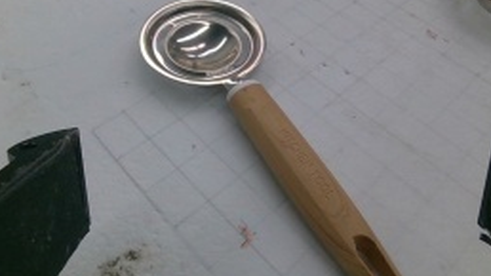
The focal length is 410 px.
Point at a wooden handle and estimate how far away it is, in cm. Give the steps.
Location: (307, 181)
Opposite edges: (299, 209), (338, 181)
Size in pixels = √((338 - 299)² + (209 - 181)²) = 48 px
Actual size ≈ 2.1 cm
Depth = focal length · actual size / size in pixels = 410 · 2.1 / 48 = 17.9 cm
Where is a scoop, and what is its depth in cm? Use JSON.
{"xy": [200, 33], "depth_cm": 24.6}
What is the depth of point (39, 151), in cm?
8.2
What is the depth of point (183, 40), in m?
0.241
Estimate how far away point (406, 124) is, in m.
0.227
